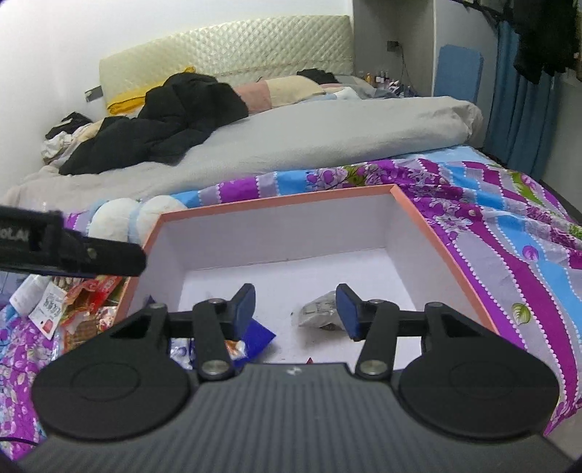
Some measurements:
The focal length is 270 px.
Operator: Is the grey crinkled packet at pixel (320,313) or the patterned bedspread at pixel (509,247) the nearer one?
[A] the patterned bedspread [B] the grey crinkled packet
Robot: B
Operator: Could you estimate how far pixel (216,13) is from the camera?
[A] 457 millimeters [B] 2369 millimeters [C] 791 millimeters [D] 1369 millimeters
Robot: D
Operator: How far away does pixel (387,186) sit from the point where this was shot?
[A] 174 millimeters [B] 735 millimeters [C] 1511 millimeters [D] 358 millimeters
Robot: D
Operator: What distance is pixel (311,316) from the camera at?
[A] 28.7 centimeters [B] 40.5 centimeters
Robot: A
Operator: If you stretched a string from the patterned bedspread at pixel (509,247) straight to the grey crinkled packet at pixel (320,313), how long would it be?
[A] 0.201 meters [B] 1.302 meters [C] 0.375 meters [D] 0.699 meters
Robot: C
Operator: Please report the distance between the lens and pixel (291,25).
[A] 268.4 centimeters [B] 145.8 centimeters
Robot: B
